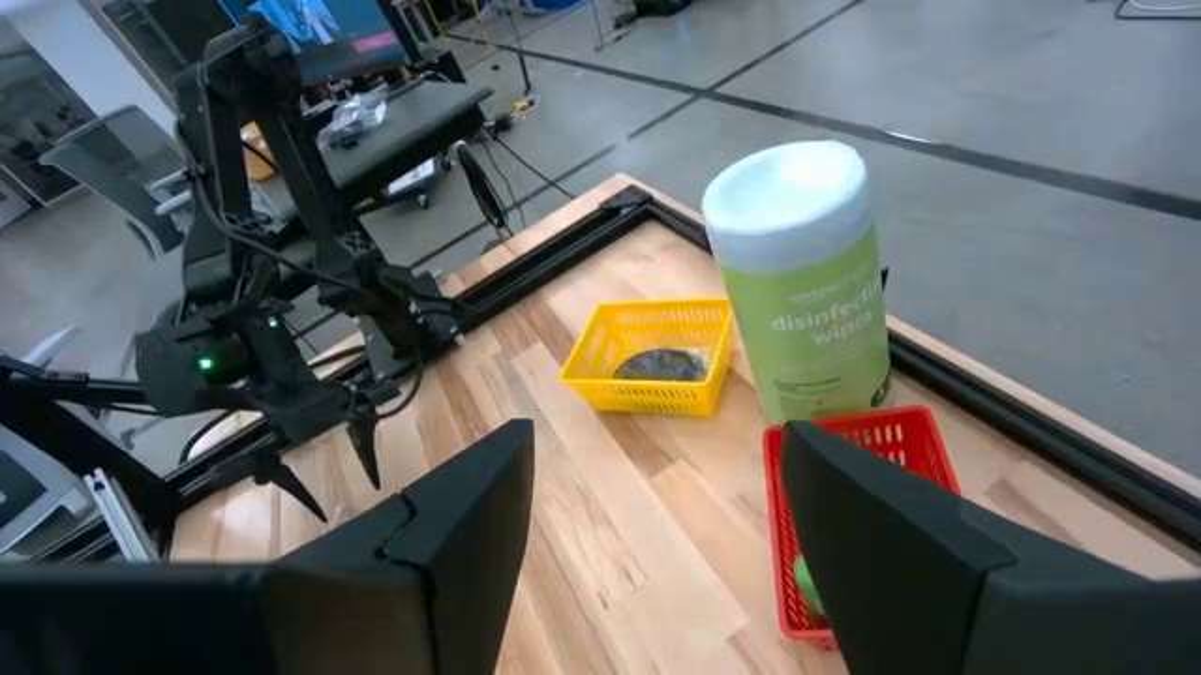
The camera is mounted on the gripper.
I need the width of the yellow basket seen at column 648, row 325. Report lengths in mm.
About 160 mm.
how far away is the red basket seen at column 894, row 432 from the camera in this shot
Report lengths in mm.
About 432 mm.
